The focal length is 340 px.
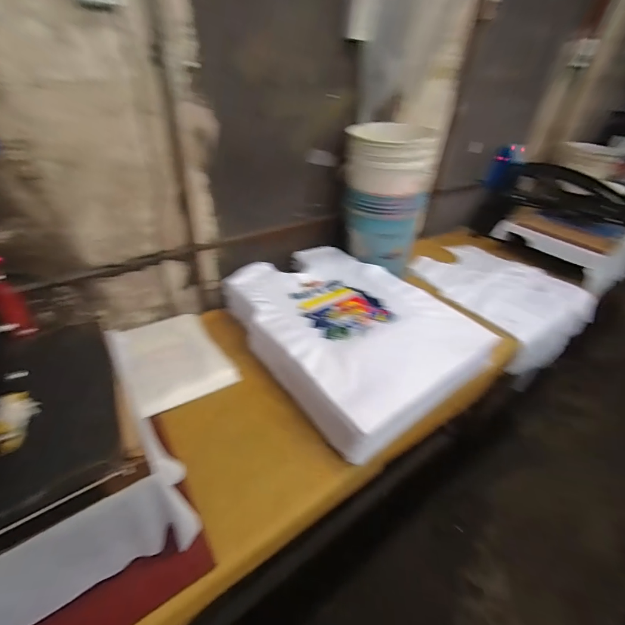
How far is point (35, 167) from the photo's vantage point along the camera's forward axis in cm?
76.8

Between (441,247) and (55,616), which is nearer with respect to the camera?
(55,616)

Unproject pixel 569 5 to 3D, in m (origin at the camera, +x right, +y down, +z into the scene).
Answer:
(1.166, -1.391, 1.533)

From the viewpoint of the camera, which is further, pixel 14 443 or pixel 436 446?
pixel 436 446

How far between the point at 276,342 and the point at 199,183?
52.9cm

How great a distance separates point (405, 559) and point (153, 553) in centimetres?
108.2

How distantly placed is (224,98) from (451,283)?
3.649ft

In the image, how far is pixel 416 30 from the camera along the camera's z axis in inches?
43.41

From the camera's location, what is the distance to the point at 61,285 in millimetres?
913

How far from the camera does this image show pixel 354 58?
108.2cm

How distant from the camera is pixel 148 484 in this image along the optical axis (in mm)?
516

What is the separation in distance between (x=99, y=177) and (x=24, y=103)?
7.34 inches

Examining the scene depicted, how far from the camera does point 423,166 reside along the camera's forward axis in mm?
1087

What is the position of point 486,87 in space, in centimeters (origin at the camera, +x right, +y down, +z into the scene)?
(91.3, -117.5, 177.0)

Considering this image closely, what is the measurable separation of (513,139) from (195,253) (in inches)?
69.68

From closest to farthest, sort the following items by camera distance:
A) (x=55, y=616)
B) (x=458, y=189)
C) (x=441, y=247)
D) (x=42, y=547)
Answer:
(x=55, y=616)
(x=42, y=547)
(x=441, y=247)
(x=458, y=189)

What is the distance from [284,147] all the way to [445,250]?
3.234 ft

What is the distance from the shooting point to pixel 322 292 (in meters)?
1.15

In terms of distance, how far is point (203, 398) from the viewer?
0.87 m

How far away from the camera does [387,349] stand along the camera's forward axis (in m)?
0.93

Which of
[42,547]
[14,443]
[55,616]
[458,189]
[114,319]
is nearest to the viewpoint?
[14,443]

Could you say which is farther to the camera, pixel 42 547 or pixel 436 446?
pixel 436 446

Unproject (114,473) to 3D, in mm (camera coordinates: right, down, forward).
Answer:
(-266, 216, 454)
